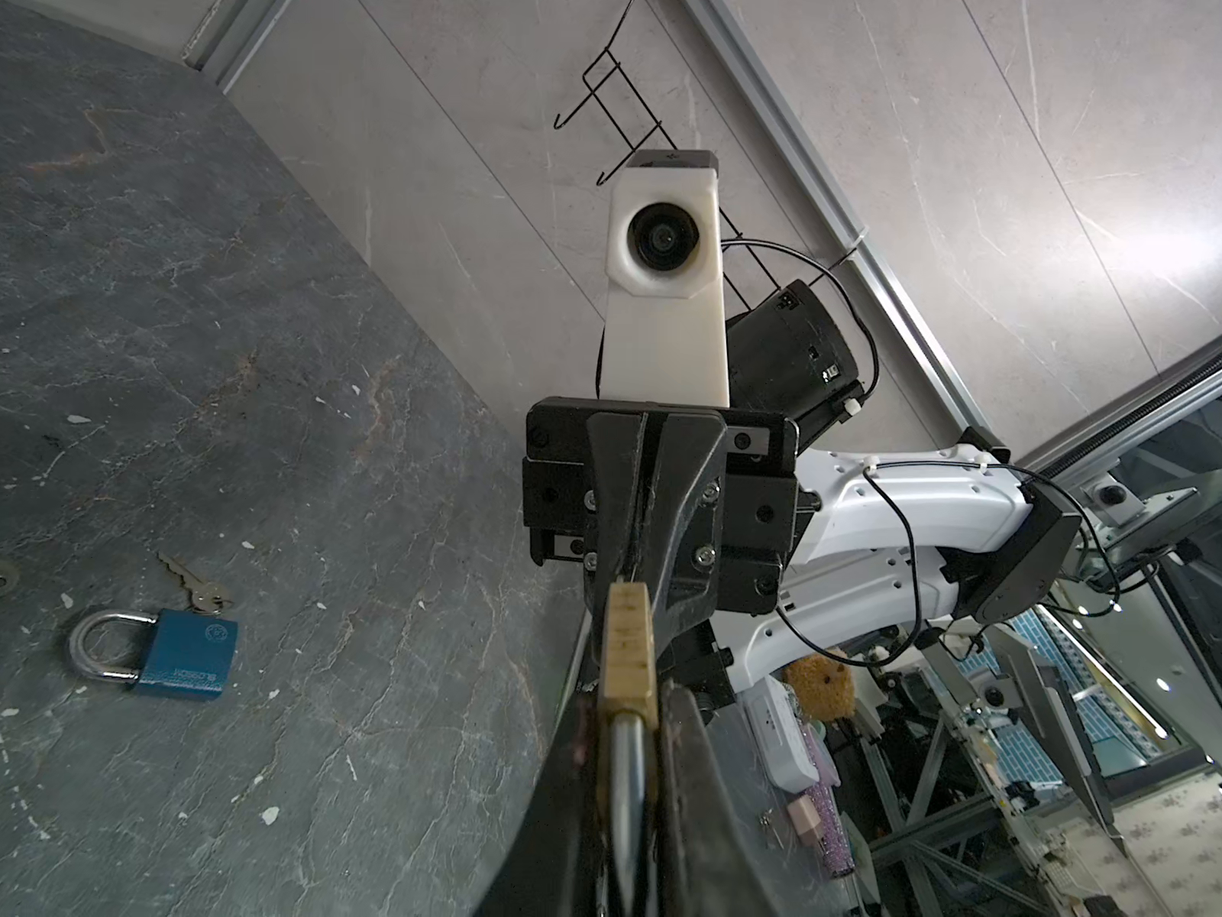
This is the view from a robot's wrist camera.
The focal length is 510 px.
**Question:** Does the small blue padlock near column 192, row 651 fit in 0.09m of space side to side? (yes/no)
**Answer:** yes

**Question:** Measure the small blue padlock near column 192, row 651 to the key near column 207, row 594, straight line. (in m)
**Answer:** approximately 0.040m

**Question:** Along the viewing direction, how far away is the key near column 207, row 594? (in m)
**Answer:** approximately 0.286m

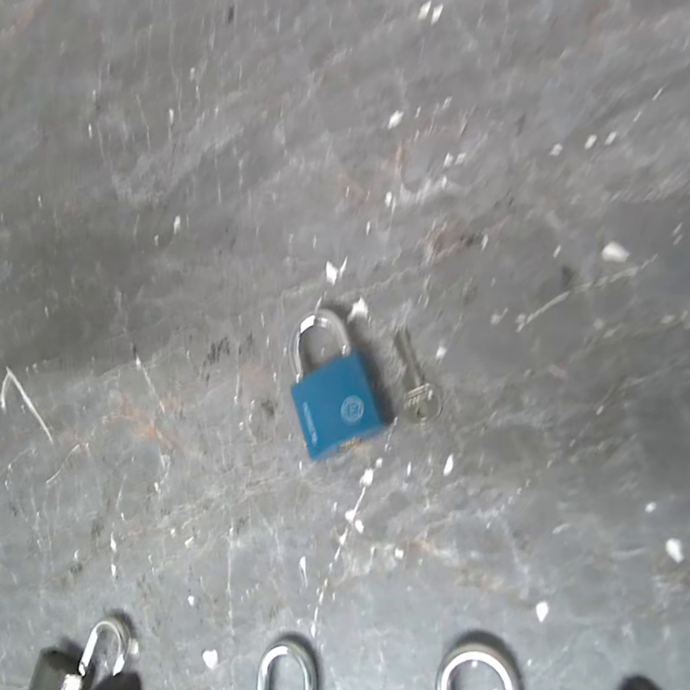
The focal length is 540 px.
**Question:** Does the small dark blue metal padlock near column 335, row 398 fit in 0.09m of space side to side? (yes/no)
**Answer:** yes

**Question:** Measure the small silver key near column 421, row 395 to the small dark blue metal padlock near column 335, row 398, straight line. (in m)
**Answer:** approximately 0.037m

**Question:** Along the viewing direction, how far away is the small silver key near column 421, row 395? (in m)
**Answer:** approximately 0.233m

